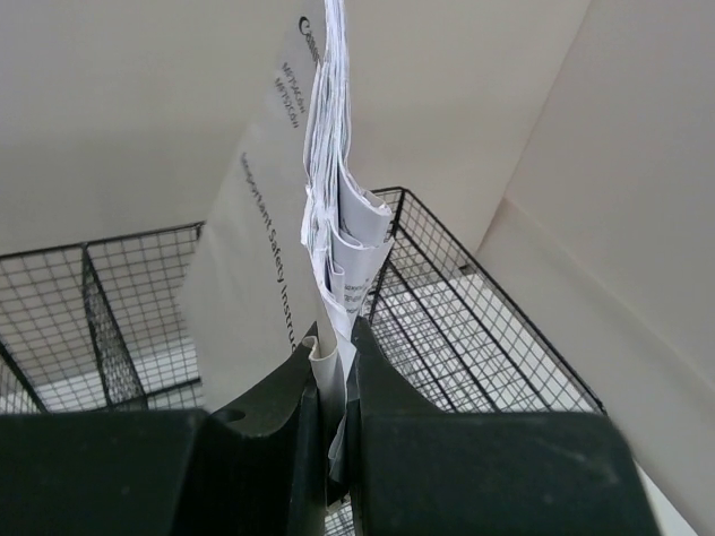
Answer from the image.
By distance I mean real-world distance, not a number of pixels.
Query: What is the direct line distance between point <154, 275> and point <616, 25>? Round it. Answer in a sentence.
Result: The distance from point <154, 275> to point <616, 25> is 58 cm.
Query: I need the depth offset of point <634, 439> relative to point <177, 98>, please. Round it. Answer in a sentence.
Result: The distance from the camera to point <634, 439> exceeds that to point <177, 98> by 19 cm.
Query: What is the Euclidean distance between point <212, 169> and point <177, 98>? Round it. Answer in a sentence.
Result: Point <212, 169> and point <177, 98> are 8 cm apart.
Query: I want to know how far point <212, 169> is from the camera. Round it. Answer in a sentence.
Result: Point <212, 169> lies at roughly 45 cm from the camera.
Query: Can you tell how much farther the camera is from point <154, 275> than from point <203, 96>? Round it. Answer in a sentence.
Result: The depth gap between point <203, 96> and the farther point <154, 275> is 10 cm.
Query: What distance separates point <616, 25> from the camera? Round it. Answer in a sentence.
Result: From where the picture was taken, point <616, 25> is about 49 cm away.
